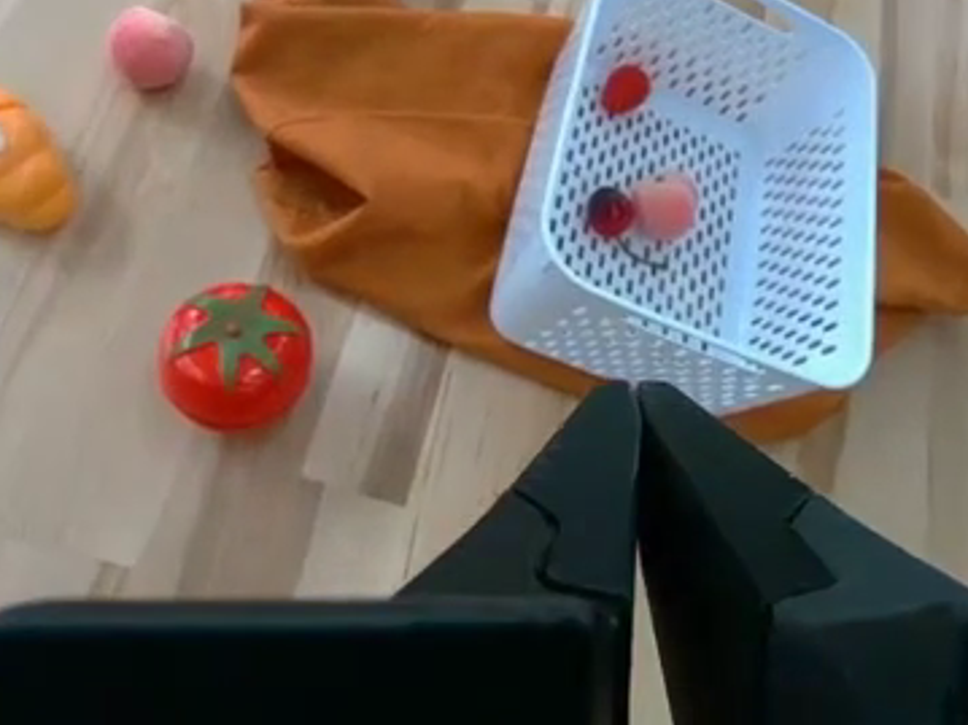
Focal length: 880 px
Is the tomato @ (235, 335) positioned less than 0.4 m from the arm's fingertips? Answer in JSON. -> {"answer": true}
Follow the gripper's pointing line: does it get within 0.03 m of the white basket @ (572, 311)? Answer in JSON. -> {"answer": false}
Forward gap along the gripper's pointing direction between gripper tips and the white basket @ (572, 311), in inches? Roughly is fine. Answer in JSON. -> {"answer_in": 8}
